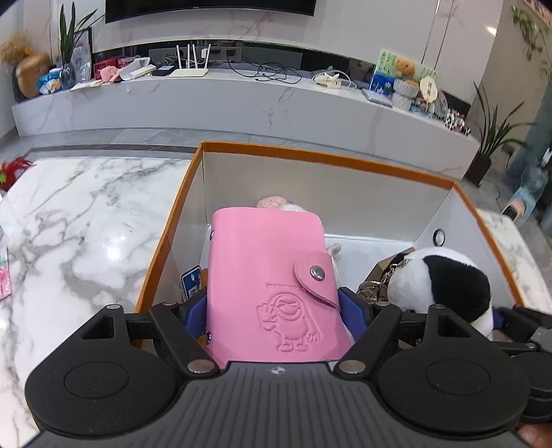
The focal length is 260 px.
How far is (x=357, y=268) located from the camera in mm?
277

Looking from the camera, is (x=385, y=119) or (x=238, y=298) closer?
(x=238, y=298)

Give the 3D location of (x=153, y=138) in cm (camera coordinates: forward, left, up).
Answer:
(113.5, 63.3, 49.5)

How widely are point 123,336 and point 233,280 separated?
62mm

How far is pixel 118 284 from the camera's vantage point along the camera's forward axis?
22.6cm

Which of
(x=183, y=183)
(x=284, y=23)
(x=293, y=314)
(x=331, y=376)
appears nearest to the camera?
(x=331, y=376)

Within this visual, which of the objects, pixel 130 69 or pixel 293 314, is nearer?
pixel 293 314

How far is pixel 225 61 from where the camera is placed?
1138 millimetres

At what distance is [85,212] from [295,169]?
281 mm

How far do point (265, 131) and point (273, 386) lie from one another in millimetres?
1303

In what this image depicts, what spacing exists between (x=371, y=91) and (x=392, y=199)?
1282 millimetres

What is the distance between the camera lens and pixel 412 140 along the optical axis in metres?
1.202

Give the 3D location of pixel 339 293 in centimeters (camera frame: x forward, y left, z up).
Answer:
(13.1, -3.2, -3.0)

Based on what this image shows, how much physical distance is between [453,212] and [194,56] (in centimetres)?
140.0

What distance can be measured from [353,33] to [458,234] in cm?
130.9

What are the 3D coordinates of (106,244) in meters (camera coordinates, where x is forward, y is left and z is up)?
(0.253, 0.200, -0.010)

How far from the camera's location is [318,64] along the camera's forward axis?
120.0cm

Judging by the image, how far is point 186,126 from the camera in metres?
1.206

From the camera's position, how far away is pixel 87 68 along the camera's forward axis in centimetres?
100.7

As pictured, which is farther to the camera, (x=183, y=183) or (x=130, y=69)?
(x=130, y=69)

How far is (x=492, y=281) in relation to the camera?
178 millimetres

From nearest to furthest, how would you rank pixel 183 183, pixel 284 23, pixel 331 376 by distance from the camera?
1. pixel 331 376
2. pixel 183 183
3. pixel 284 23

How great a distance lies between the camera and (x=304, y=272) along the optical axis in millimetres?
127
